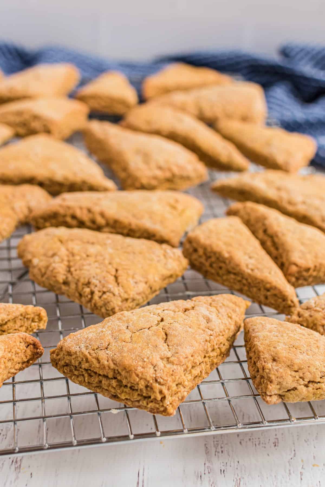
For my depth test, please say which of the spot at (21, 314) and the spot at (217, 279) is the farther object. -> The spot at (217, 279).
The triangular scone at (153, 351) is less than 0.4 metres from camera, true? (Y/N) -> Y.
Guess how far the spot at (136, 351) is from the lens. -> ~0.325 metres.
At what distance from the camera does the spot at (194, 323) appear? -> ~0.346 metres.
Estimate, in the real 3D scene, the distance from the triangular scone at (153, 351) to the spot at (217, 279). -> ~0.095 metres.
